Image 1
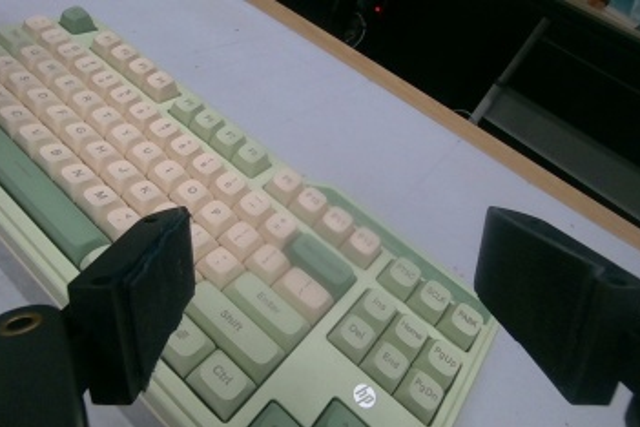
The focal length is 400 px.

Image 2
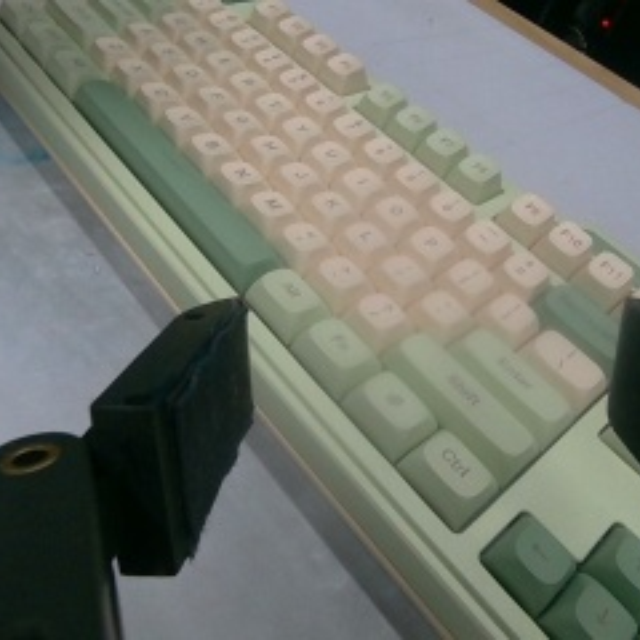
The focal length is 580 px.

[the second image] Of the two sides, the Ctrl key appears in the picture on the right.
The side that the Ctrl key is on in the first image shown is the left.
